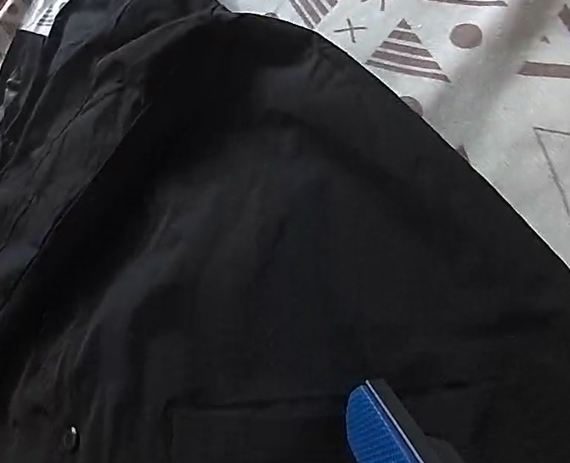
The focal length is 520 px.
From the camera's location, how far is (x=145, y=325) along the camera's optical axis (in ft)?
0.864

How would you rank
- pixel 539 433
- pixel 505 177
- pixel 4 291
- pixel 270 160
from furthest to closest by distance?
pixel 4 291
pixel 270 160
pixel 505 177
pixel 539 433

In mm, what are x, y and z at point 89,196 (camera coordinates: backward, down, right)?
(-314, -22, -119)

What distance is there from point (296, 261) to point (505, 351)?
9.6cm

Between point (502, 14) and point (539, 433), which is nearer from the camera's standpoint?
point (539, 433)

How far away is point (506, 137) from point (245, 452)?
16.2cm

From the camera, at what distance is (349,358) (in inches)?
7.64

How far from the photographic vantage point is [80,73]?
36.3cm

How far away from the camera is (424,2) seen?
0.771ft

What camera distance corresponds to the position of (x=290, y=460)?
0.633 feet

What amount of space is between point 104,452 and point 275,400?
0.113 metres

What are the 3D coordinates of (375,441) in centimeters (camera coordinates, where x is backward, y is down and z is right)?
(-10.7, 4.4, 2.1)

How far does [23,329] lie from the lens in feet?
1.120

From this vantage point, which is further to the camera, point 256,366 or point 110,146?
point 110,146

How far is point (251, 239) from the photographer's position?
0.787 ft

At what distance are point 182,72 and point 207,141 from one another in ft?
0.146

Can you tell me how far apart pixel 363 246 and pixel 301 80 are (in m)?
0.091

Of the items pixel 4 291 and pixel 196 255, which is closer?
pixel 196 255

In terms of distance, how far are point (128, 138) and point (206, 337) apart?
0.135 metres

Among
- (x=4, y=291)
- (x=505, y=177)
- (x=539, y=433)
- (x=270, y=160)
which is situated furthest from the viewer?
(x=4, y=291)

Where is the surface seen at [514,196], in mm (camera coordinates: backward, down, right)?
(-186, -13, 86)

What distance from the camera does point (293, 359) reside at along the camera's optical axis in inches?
8.18

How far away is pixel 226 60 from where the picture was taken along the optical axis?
27.9 cm
